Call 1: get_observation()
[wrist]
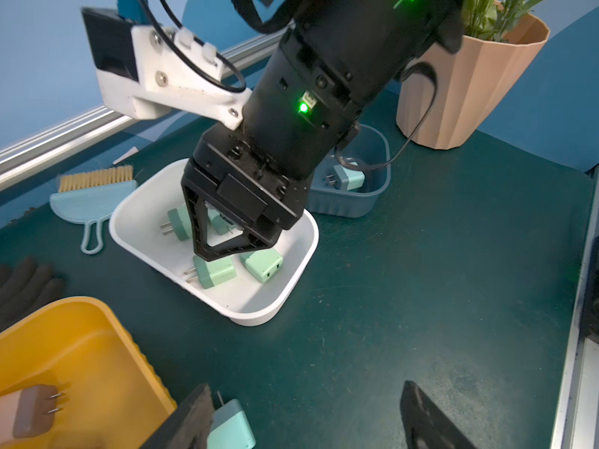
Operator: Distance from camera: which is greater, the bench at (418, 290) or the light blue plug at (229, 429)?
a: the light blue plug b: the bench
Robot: b
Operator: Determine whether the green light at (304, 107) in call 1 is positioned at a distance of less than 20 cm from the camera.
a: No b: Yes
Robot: b
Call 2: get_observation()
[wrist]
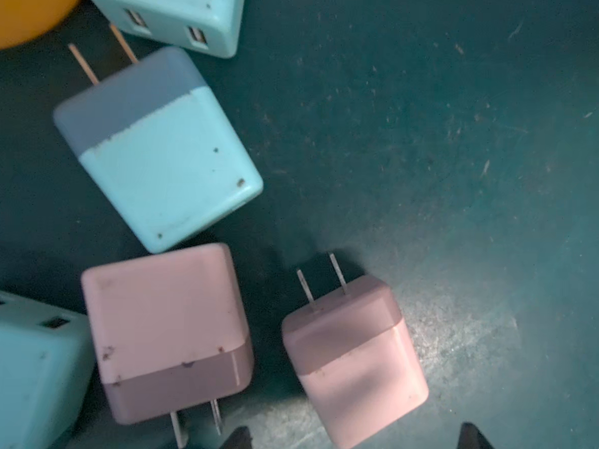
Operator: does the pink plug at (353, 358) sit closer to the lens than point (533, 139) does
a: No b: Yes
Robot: b
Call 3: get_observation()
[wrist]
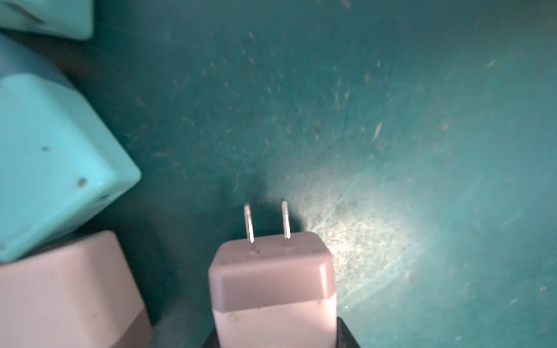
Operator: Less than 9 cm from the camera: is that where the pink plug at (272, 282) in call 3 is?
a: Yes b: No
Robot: a
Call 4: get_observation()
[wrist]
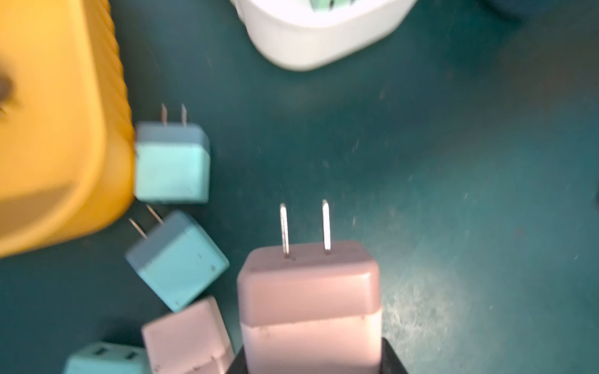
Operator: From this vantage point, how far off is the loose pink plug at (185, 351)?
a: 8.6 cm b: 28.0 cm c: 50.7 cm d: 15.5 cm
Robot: d
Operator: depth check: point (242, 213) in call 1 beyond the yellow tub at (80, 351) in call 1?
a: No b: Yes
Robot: a
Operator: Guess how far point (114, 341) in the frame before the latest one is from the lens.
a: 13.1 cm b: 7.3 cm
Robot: b
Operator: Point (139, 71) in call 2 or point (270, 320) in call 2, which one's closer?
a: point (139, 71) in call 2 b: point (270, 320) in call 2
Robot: a
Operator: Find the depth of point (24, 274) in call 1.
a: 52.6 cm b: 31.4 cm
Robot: b
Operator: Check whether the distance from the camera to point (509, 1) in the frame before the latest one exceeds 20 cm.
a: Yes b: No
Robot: b
